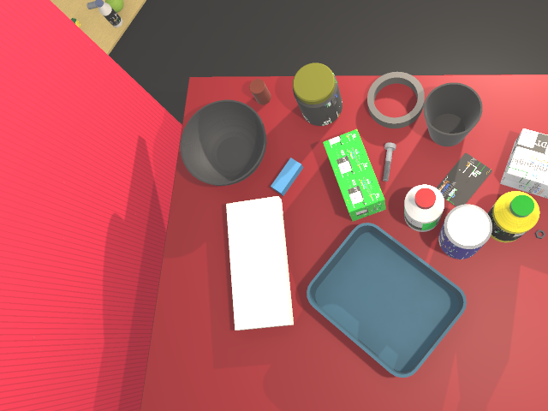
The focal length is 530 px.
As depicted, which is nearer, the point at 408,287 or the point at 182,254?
the point at 408,287

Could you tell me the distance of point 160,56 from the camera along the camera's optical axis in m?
2.06

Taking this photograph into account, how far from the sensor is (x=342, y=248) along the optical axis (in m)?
0.87

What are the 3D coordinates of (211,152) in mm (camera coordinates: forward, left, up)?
(1009, 120, 100)

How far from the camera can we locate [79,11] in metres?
2.19

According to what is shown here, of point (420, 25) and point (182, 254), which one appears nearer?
point (182, 254)

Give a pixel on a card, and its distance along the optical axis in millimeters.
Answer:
(463, 180), 896 millimeters

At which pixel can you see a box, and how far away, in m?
(354, 175), 0.865 m

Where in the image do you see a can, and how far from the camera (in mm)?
[465, 231], 761 mm

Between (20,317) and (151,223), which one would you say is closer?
(20,317)

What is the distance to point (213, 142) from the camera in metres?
1.01

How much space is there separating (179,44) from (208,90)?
110.2cm

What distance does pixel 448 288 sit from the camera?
86.1 centimetres

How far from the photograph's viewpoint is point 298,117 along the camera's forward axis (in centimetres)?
99.2

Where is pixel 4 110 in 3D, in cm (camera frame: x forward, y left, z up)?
(77.8, 39.5, 13.9)

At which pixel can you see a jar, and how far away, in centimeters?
(318, 94), 87.5 centimeters

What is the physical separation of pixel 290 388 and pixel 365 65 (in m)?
1.29

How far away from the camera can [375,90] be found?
3.096ft

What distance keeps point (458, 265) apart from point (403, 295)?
10.2 centimetres

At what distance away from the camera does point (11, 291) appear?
0.81m

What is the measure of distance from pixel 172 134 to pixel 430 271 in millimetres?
755
